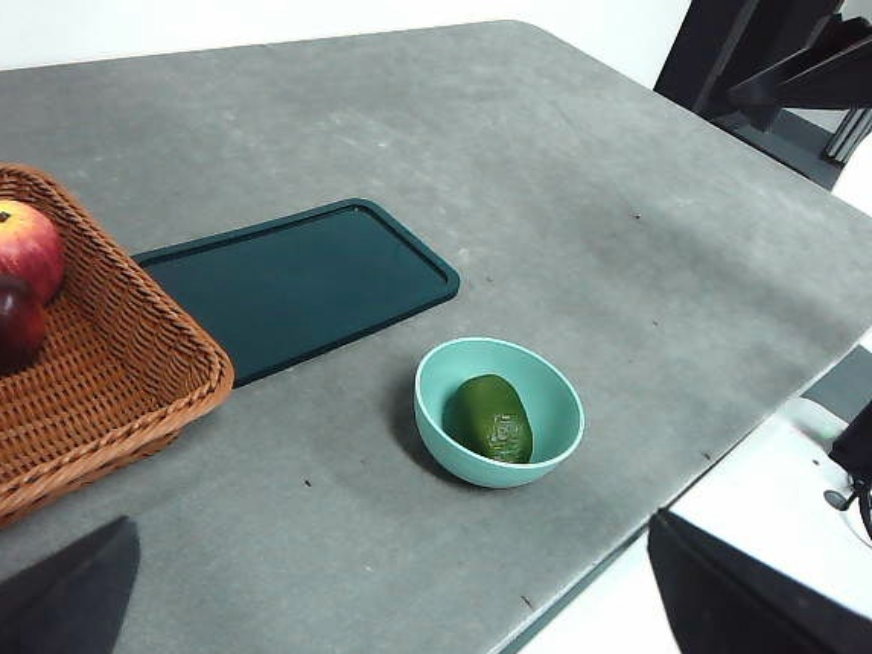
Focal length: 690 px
lateral gap from the fingertips to the avocado at <490, 419> (millimetres; use signs: + is left): -64
fingers to the wicker basket at <128, 382> forward along the gripper's pointing direction (millimetres): 336
the wicker basket at <128, 382> lateral offset from jaws (millimetres; count left as positive): +185
end effector approach offset of the avocado at <490, 419> (millimetres): 327
